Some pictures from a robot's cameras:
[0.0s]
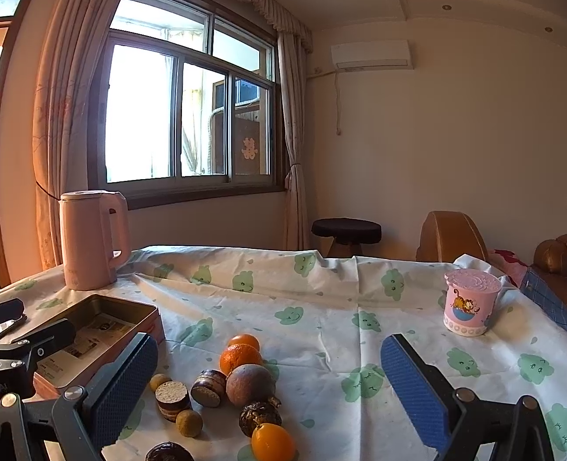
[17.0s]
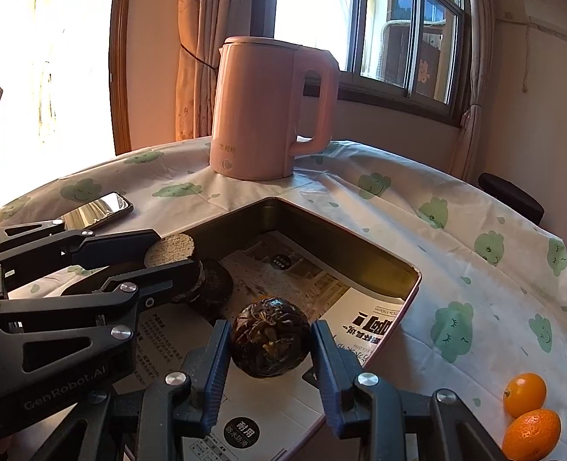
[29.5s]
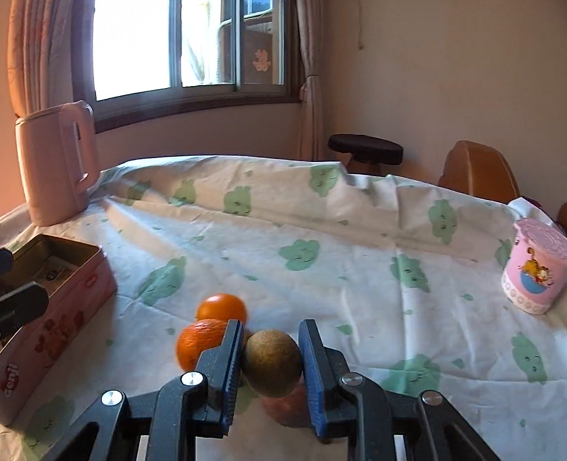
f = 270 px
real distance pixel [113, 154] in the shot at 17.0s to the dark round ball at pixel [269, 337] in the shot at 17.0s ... 1.119 meters
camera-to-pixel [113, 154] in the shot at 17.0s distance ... 0.907 meters
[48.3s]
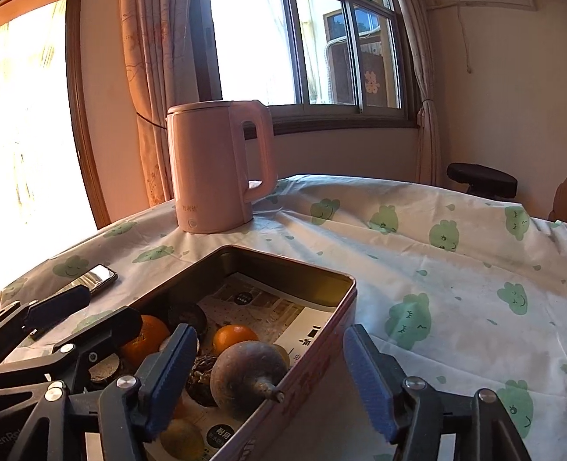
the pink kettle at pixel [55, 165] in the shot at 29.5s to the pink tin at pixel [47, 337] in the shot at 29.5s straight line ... 0.349 meters
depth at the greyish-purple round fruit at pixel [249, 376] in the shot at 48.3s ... 0.123 meters
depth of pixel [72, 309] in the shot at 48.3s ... 0.144 meters
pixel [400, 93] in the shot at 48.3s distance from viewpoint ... 1.882 meters
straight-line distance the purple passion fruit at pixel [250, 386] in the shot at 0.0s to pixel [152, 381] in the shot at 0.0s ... 0.108 meters
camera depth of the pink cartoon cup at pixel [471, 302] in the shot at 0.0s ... 0.320 meters
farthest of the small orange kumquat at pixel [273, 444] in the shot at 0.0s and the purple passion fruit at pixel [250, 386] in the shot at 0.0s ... The purple passion fruit
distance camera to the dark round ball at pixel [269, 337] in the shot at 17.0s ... 0.095 meters
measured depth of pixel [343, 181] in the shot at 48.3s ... 0.440 meters
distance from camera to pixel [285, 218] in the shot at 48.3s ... 0.434 meters
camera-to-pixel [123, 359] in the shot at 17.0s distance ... 0.069 meters
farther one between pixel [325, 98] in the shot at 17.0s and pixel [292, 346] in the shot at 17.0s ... Pixel [325, 98] in the shot at 17.0s
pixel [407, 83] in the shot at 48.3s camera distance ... 1.859 meters
